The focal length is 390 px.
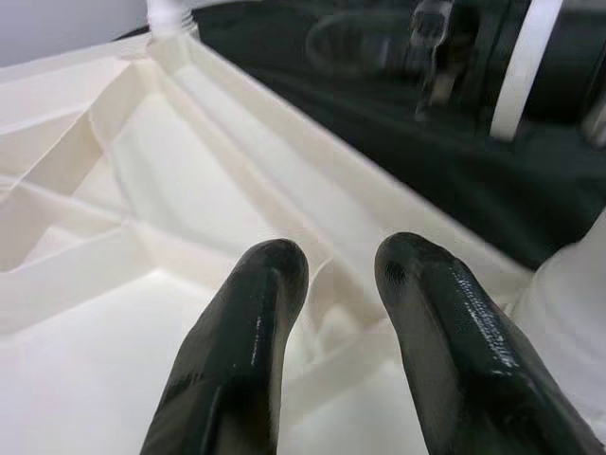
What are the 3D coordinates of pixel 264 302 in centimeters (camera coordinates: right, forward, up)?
(-0.7, 6.8, -1.3)

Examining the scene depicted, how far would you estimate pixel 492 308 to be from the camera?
64 mm

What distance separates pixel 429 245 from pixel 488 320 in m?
0.026

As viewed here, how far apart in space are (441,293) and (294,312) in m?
0.034

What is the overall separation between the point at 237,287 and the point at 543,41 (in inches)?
5.20

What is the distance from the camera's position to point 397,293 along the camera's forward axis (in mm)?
86

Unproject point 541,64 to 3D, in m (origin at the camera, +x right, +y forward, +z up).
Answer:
(0.081, 0.136, 0.056)

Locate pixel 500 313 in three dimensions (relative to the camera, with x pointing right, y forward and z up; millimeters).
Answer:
(32, 64, -14)

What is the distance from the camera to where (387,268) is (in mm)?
92

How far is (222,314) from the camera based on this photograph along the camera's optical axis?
0.065m

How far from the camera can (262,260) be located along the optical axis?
0.267ft

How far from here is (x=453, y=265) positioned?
0.242 ft

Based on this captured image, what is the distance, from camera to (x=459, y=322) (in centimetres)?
6.2

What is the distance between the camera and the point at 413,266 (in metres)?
0.078

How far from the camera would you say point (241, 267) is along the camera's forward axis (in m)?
0.080
